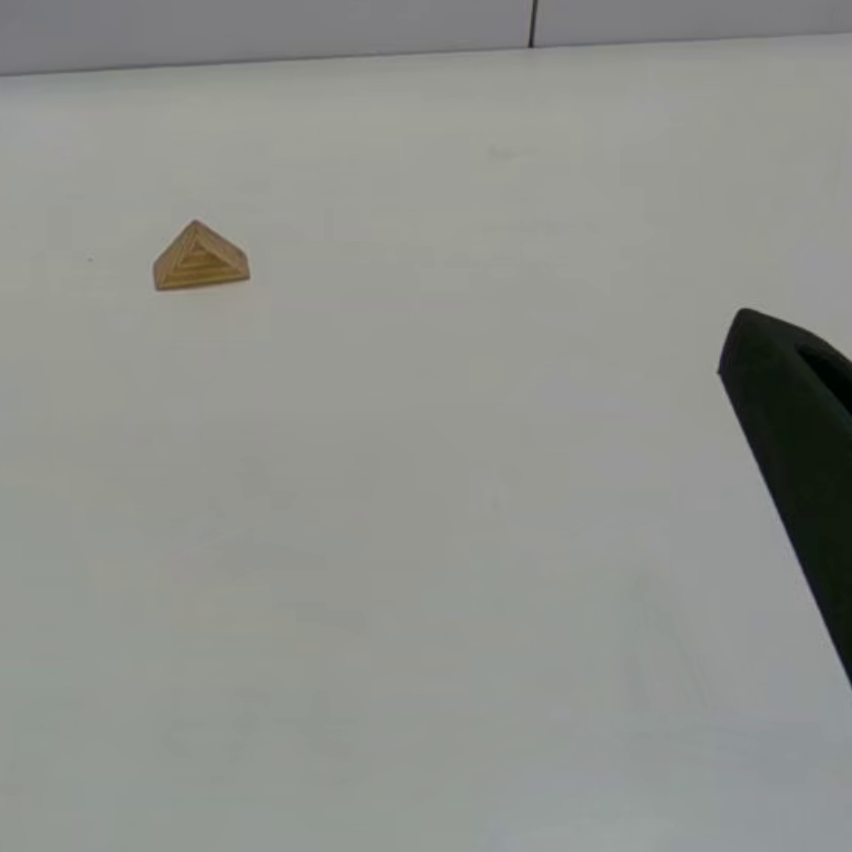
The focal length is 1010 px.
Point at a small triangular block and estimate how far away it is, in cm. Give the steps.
Pixel: (198, 262)
Endpoints: (159, 258), (239, 248)
Span in pixels = √((239 - 159)² + (258 - 248)²) = 81 px
Real span ≈ 4.1 cm
Depth = focal length × real span / span in pixels = 1010 × 4.1 / 81 = 51.1 cm
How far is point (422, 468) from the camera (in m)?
0.403
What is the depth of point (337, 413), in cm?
43.0
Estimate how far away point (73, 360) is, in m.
0.466
